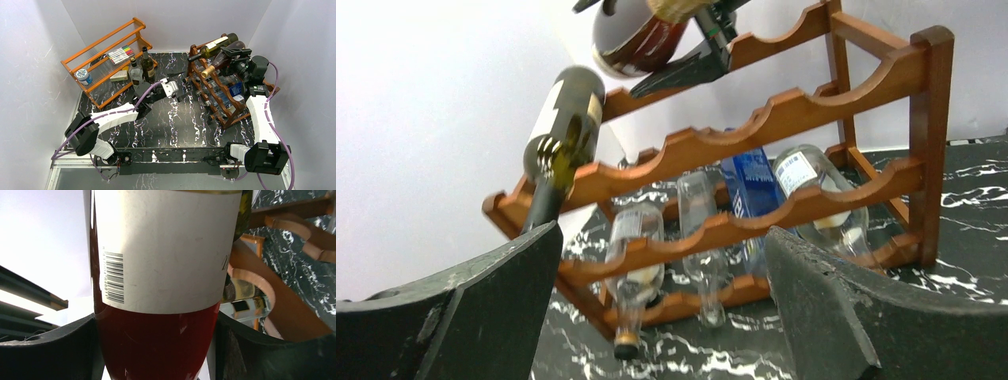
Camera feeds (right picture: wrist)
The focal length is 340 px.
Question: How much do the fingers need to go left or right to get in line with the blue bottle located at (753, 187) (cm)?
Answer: 13.0 centimetres to the right

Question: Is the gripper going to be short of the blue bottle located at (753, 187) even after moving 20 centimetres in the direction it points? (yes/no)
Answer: Yes

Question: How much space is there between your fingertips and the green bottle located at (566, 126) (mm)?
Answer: 259 millimetres

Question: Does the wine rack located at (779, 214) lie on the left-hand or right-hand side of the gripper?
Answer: Right

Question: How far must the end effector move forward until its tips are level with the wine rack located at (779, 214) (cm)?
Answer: 13.3 centimetres

